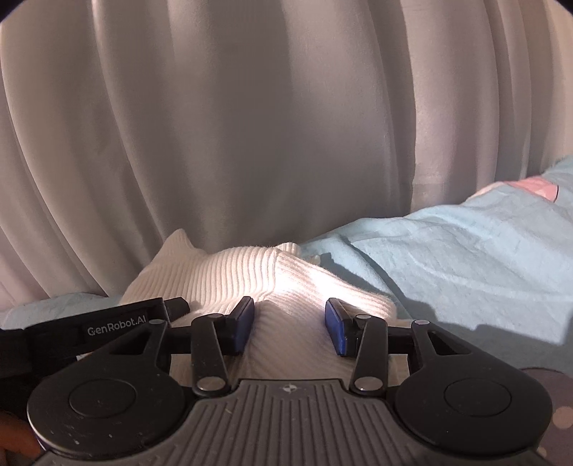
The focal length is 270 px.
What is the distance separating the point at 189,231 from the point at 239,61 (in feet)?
0.777

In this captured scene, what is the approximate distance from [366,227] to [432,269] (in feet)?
0.311

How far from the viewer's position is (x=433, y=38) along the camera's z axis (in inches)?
8.35

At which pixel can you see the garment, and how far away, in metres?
(229, 275), 0.175 metres

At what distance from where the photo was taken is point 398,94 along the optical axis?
269mm

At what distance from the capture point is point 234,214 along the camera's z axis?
35.7 cm

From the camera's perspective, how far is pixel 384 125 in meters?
0.291

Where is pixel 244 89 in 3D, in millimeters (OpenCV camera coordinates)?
(-53, -170, 262)

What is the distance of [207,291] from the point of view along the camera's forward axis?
17.2 cm

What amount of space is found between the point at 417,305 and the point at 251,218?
250 mm

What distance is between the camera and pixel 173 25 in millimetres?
199

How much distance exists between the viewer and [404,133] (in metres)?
0.300

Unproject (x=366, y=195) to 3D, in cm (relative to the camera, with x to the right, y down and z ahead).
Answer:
(10.2, -6.3, 35.1)

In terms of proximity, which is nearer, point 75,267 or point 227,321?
point 227,321

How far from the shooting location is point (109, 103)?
23.9 cm

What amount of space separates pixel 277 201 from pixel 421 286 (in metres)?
0.221

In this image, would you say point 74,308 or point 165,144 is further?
point 74,308

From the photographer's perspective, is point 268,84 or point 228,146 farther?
point 228,146
